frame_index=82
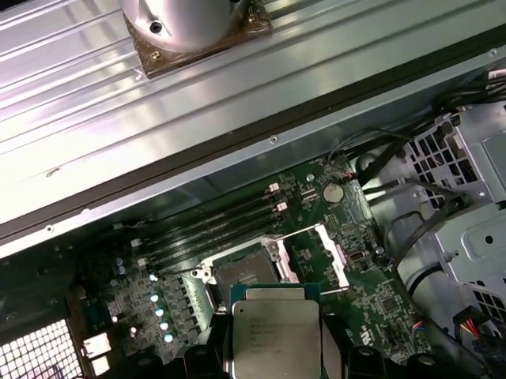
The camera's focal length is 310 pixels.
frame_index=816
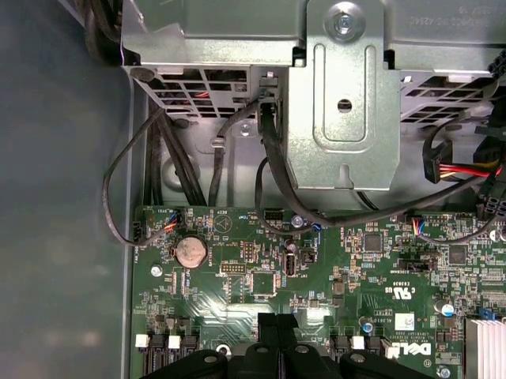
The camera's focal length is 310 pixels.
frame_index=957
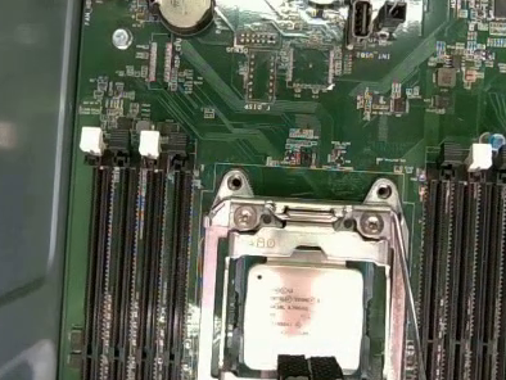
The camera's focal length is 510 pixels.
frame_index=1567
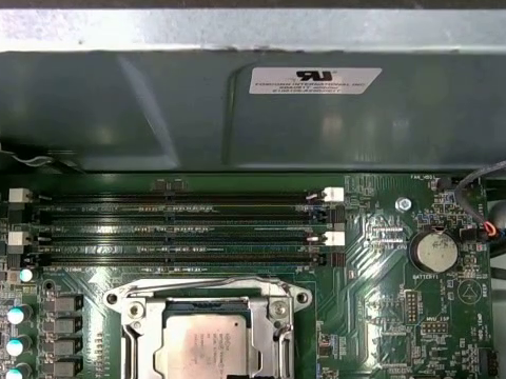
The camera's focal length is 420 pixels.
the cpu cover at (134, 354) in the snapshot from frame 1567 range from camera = 191 mm.
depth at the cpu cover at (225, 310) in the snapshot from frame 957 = 192 mm.
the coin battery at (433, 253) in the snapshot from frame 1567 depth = 209 mm.
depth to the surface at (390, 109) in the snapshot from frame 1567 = 128 mm.
